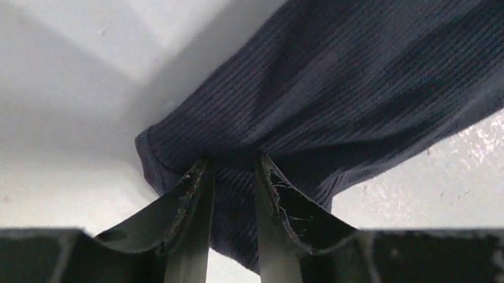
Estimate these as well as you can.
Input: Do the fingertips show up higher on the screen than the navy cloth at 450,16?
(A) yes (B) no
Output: B
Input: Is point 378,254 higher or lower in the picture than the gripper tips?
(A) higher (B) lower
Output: B
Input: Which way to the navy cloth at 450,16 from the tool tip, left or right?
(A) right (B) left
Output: A
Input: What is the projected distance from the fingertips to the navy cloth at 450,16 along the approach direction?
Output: 0.028 m
